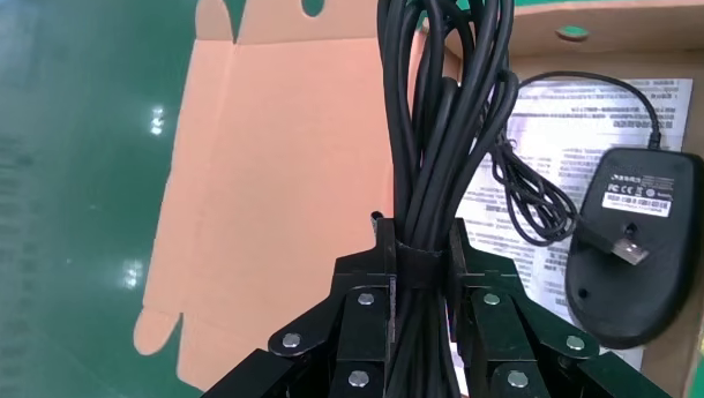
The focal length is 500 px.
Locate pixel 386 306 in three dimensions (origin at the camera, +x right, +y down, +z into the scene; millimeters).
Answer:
(8, 26, 119)

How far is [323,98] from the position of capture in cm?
35.1

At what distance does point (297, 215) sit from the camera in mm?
352

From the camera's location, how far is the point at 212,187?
0.416 metres

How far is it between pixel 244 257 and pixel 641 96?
0.283 meters

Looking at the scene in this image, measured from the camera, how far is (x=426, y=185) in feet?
0.488

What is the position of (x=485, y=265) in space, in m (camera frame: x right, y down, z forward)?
(0.037, 0.019, 0.137)

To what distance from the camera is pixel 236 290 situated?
1.266 ft

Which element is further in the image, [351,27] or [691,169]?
[351,27]

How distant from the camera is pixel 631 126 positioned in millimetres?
261

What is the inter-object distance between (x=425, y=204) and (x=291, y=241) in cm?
21.5

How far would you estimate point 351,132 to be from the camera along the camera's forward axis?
330 mm

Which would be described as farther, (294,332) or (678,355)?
(678,355)

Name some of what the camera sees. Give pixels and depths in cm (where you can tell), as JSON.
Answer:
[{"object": "white printed sheet", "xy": [574, 140], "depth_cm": 27.9}, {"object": "bundled black data cable", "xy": [446, 118]}]

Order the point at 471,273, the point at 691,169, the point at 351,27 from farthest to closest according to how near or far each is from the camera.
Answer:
the point at 351,27 → the point at 691,169 → the point at 471,273

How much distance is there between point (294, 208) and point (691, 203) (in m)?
0.238

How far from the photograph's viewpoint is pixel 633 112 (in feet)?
0.856

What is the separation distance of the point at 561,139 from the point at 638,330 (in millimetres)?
115
